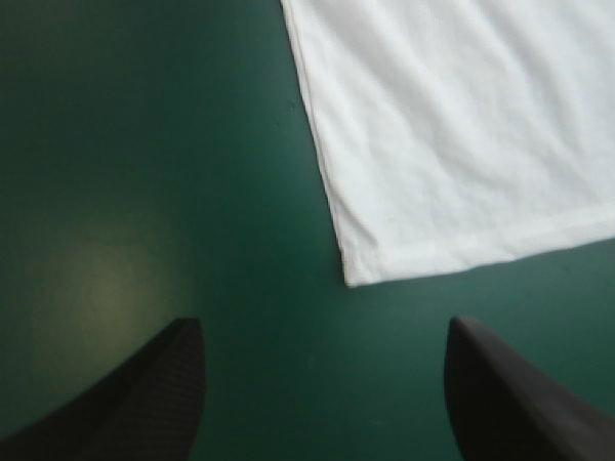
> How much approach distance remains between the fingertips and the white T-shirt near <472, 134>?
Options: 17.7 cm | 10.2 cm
17.7 cm
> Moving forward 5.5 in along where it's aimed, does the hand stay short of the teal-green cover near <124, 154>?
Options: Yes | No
Yes
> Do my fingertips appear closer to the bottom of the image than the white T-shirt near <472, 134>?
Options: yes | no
yes
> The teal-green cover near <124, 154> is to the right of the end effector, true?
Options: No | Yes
No
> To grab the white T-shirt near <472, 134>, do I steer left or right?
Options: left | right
right
